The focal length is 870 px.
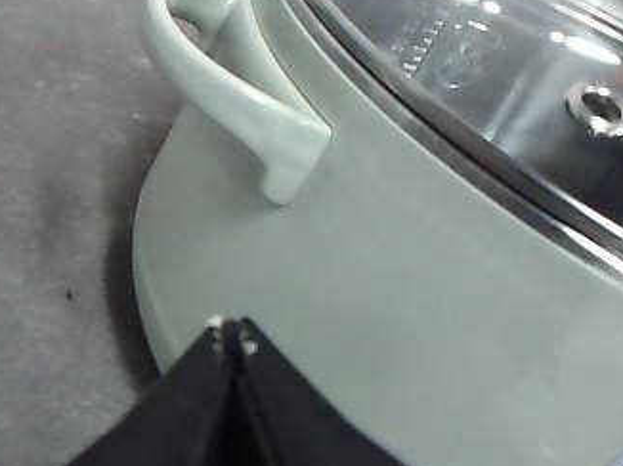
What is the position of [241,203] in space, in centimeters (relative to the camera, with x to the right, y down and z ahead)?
(-1.8, -0.8, 22.4)

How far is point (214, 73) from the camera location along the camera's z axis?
194mm

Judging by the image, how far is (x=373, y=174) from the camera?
197 mm

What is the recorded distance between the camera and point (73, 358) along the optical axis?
0.904ft

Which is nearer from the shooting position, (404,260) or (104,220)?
(404,260)

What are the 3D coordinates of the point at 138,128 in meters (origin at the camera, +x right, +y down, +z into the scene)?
(-0.080, -0.048, 0.395)

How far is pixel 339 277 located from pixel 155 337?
79 mm

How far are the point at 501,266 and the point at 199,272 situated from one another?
0.09 metres

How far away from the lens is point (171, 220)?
0.848ft

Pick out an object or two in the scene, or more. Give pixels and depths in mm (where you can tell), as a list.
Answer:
- pot (448, 287): 191 mm
- lid (564, 94)

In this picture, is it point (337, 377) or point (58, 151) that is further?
point (58, 151)

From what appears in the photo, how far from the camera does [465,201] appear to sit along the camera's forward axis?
18.6 cm

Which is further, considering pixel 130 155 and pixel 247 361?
pixel 130 155

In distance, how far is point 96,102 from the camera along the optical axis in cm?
39.8

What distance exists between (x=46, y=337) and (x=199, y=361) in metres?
0.18

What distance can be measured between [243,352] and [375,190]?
0.287 ft

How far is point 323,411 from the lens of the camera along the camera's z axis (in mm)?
101

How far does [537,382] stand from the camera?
0.19 m
